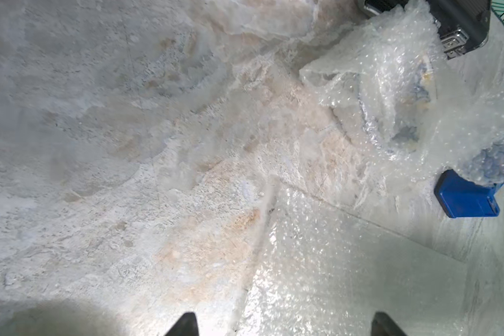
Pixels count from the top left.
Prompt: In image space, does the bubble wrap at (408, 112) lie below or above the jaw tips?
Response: Above

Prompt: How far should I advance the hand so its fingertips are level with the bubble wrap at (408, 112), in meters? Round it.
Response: 0.18 m

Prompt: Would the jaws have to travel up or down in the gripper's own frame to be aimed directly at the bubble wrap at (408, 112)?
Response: Up

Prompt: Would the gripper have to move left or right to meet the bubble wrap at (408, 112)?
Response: Right

